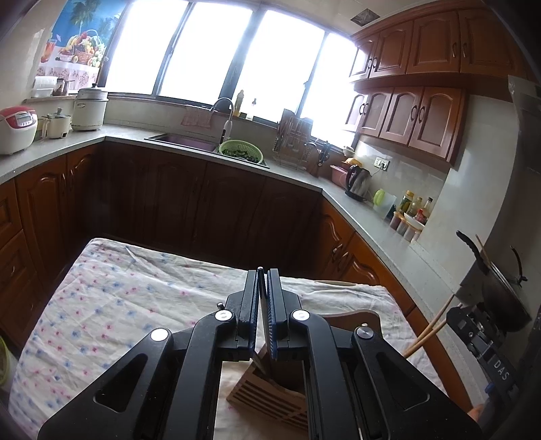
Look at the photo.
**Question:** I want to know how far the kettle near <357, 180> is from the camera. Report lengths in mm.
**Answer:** 1307

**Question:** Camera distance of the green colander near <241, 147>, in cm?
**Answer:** 141.0

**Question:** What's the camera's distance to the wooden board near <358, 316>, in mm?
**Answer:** 160

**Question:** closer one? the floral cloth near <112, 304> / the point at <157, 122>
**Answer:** floral cloth near <112, 304>

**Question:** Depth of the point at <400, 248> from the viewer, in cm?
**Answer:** 75.7

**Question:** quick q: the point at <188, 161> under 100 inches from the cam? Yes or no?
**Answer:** yes

